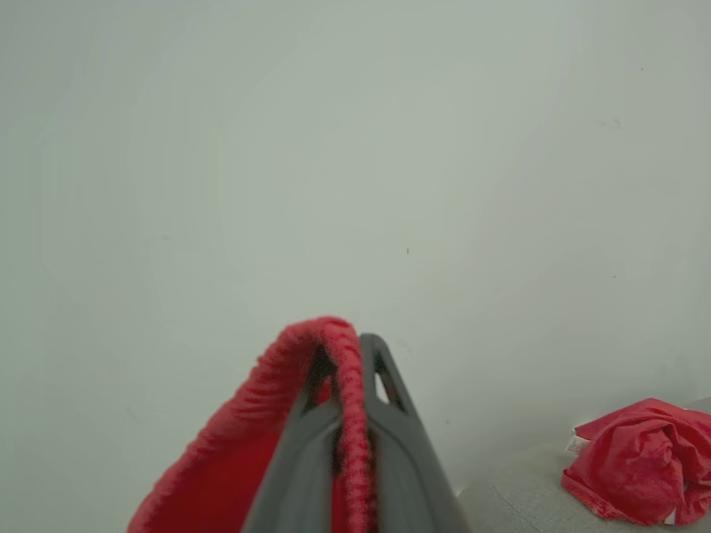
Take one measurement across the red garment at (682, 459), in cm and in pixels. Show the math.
Real size ≈ 12.9 cm
Edge pixels: (681, 523), (684, 409)
Size in the image = √((684 − 681)² + (523 − 409)²) = 114 px
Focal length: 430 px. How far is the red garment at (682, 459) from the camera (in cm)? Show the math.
Distance = focal length × real size / size in the image = 430 × 12.9 / 114 = 48.7 cm
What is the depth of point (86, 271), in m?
0.513
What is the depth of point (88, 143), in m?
0.477
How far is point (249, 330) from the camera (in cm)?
62.3
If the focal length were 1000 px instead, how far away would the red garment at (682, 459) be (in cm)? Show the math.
Distance = focal length × real size / size in the image = 1000 × 12.9 / 114 = 113.2 cm
